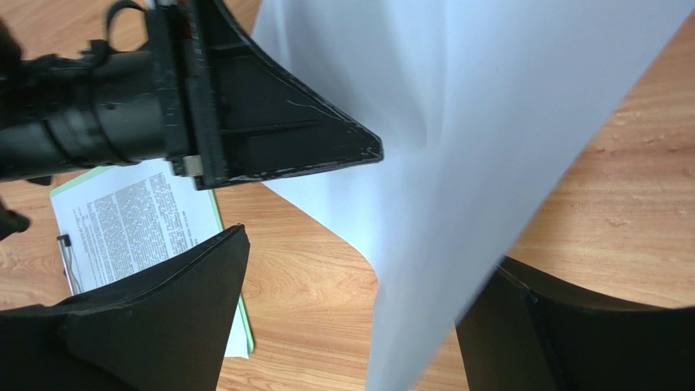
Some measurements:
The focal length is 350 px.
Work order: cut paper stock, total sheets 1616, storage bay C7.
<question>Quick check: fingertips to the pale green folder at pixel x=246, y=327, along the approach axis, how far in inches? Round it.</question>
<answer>1</answer>
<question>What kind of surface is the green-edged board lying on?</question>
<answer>The green-edged board is lying on a wooden surface.</answer>
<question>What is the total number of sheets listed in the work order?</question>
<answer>The work order lists 1616 sheets.</answer>
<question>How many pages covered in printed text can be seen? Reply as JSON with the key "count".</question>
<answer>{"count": 1}</answer>
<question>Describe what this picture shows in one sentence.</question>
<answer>A black gripper is close to a large, blurry white sheet-like object above a wooden surface, where a green-edged board holds a page of printed text.</answer>
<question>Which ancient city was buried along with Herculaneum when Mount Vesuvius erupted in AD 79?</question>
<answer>Pompeii was buried by the eruption of Mount Vesuvius in AD 79.</answer>
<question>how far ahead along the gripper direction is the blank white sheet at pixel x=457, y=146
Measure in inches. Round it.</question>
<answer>3</answer>
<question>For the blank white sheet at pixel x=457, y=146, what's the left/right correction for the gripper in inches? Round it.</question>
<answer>right: 3</answer>
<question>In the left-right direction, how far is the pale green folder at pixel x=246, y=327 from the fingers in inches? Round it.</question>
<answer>left: 3</answer>
